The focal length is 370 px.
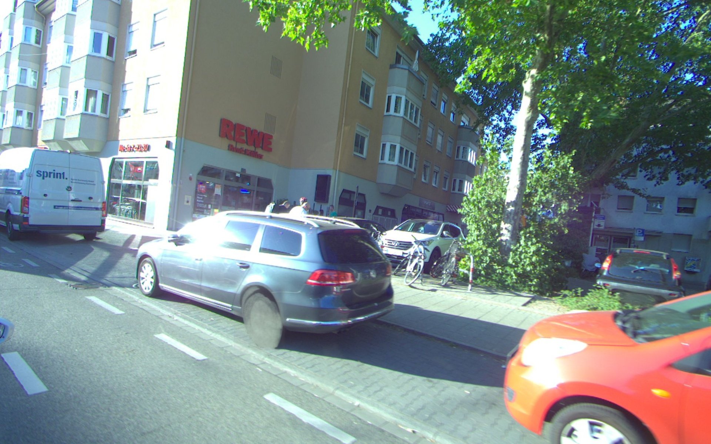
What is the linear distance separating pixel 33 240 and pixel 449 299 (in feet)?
39.3

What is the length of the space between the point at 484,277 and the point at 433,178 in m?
20.6

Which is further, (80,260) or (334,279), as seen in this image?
(80,260)

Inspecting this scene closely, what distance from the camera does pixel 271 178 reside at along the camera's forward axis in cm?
1905

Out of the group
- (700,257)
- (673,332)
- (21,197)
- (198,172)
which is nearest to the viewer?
(673,332)

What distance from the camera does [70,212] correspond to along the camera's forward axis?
403 inches

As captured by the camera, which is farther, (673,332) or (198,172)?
(198,172)

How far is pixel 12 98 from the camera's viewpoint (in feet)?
82.5

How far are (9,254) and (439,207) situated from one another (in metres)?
26.5

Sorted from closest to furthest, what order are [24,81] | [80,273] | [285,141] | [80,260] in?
[80,273], [80,260], [285,141], [24,81]

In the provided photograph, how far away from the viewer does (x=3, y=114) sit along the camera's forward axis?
27.2 metres

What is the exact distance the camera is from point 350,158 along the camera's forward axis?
63.9 feet

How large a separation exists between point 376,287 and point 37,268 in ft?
23.4

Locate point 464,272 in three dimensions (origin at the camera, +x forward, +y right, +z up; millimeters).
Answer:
(8413, 2463, -891)

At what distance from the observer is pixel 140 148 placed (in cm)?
1630

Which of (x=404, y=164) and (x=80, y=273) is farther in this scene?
(x=404, y=164)

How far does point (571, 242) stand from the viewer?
1909 centimetres

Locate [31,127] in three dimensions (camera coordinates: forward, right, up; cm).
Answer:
(2546, -2268, 701)

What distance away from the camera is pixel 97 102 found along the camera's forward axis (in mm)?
18108

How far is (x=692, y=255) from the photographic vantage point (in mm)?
28397

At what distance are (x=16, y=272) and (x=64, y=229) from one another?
4.11m

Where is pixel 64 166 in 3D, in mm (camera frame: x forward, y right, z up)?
(10097, -8093, 1740)

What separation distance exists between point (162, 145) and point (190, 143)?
48.7 inches
